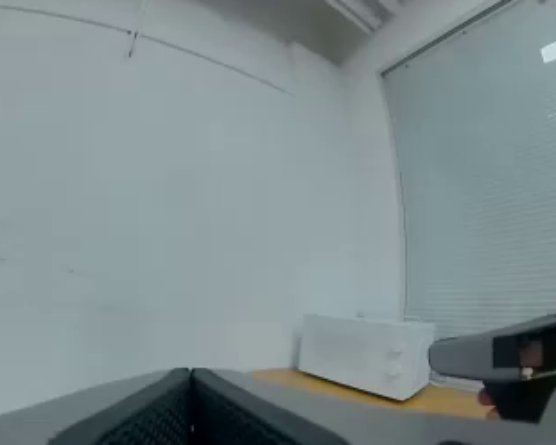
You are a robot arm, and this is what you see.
Would pixel x=122, y=162 be more than 300mm from the camera in this shot? True or false? Answer: true
Compared with pixel x=79, y=56, is pixel x=282, y=182 farther from the camera? True or false? Answer: true
What depth does the camera see pixel x=0, y=108 at? Answer: about 537mm
is pixel x=113, y=99 closer than 600mm to the camera
True or false? Answer: false
